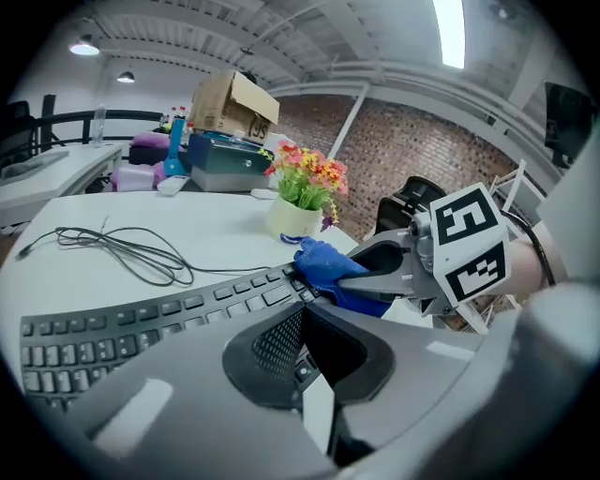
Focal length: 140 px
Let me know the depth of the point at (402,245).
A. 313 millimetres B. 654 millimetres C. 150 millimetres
C
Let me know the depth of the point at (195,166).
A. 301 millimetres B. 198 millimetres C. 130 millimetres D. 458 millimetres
A
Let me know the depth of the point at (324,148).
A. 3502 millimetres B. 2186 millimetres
B
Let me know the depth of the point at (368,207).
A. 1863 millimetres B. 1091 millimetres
A
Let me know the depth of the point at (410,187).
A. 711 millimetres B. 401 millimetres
A
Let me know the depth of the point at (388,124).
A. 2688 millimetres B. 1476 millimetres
B
